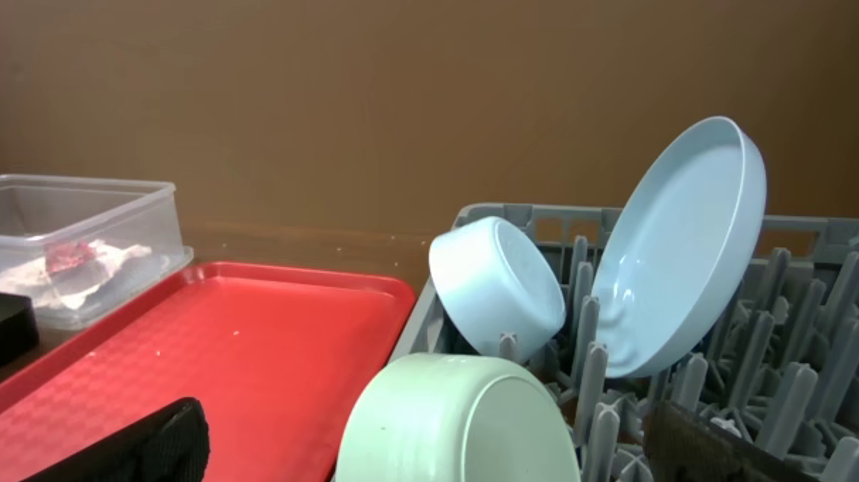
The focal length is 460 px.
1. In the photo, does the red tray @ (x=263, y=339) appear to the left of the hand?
Yes
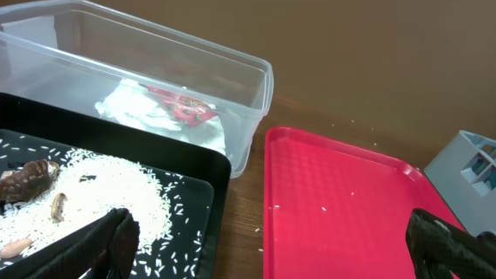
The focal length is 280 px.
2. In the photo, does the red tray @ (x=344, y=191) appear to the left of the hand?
No
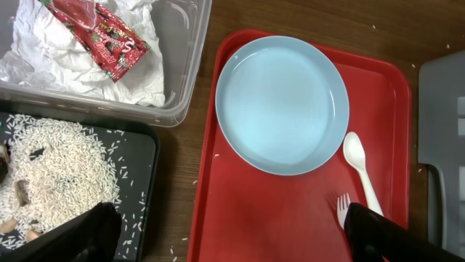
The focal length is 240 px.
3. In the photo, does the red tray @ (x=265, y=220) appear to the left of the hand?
No
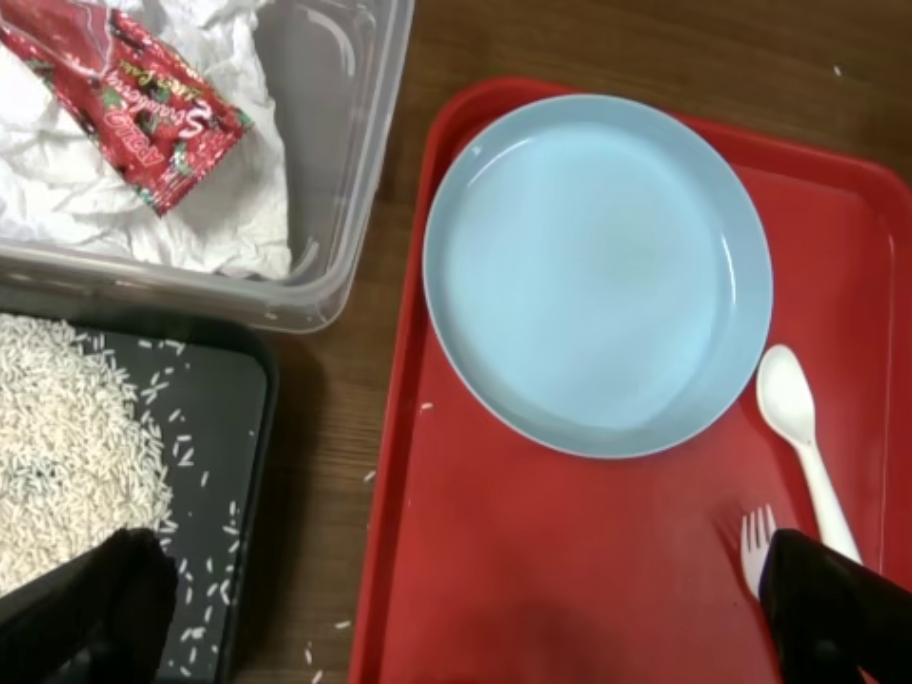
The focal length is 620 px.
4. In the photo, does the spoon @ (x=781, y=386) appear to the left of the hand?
No
